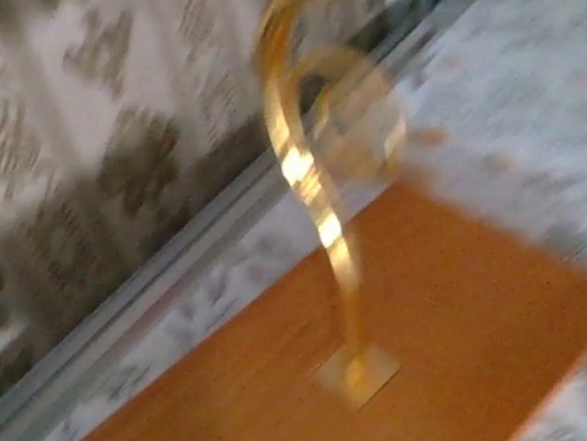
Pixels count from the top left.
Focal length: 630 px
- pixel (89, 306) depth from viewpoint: 0.378 metres
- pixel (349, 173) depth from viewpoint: 0.372 metres
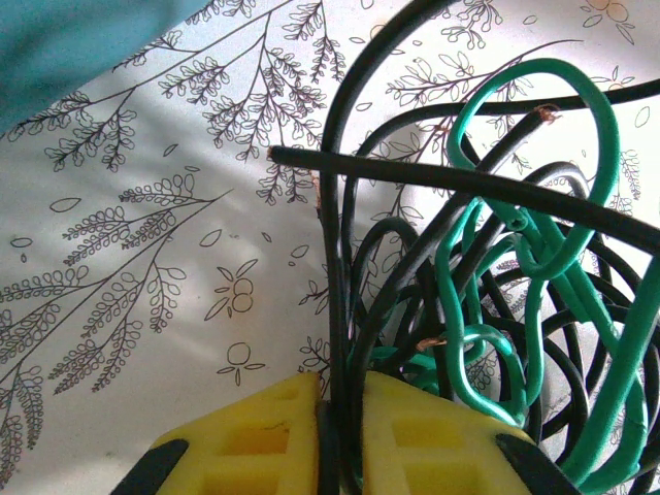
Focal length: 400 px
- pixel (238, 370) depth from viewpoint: 0.099 metres
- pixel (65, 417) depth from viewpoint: 0.090 metres
